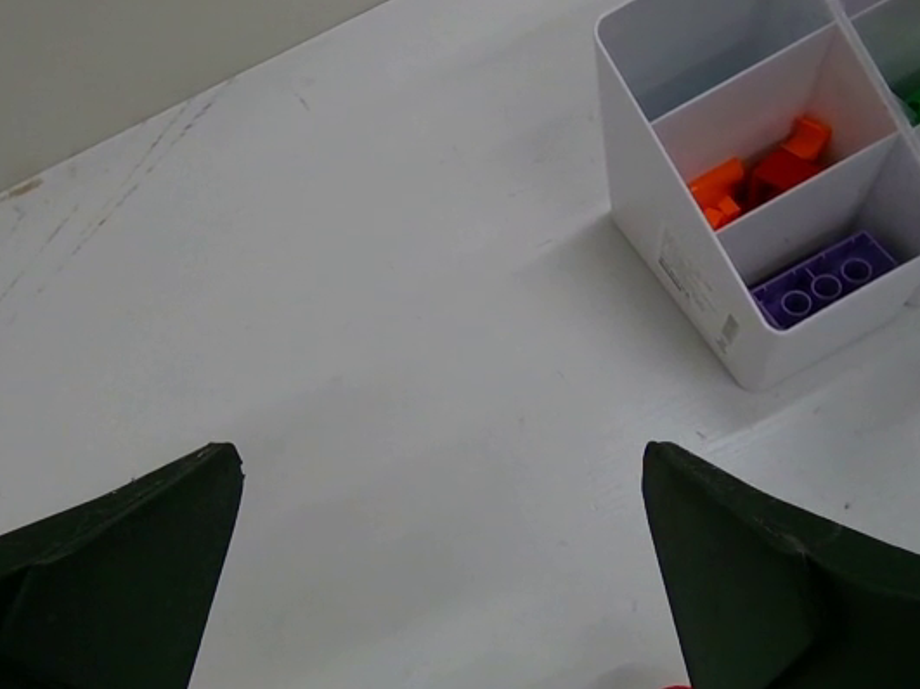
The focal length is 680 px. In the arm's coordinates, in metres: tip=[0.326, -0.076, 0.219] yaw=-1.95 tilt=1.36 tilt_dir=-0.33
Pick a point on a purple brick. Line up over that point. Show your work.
Purple brick: pixel (856, 262)
Where the gripper would land: (547, 601)
Error right in the image ≈ 0.160 m
Error up in the image ≈ 0.140 m
Image right, in the arm's axes = (cos(yaw), sin(yaw)) = (cos(-1.95), sin(-1.95)) = (-0.370, -0.929)
Image up, in the arm's axes = (-sin(yaw), cos(yaw)) = (0.929, -0.370)
Move = error right × image right + error up × image up = 0.160 × (-0.370, -0.929) + 0.140 × (0.929, -0.370) = (0.071, -0.200) m
Target = tip + move = (0.326, -0.076) + (0.071, -0.200) = (0.397, -0.276) m
Length of the move = √(0.071² + (-0.200)²) = 0.212 m
Lined up before the move (within 0.02 m)? 0.212 ≥ 0.02, so no
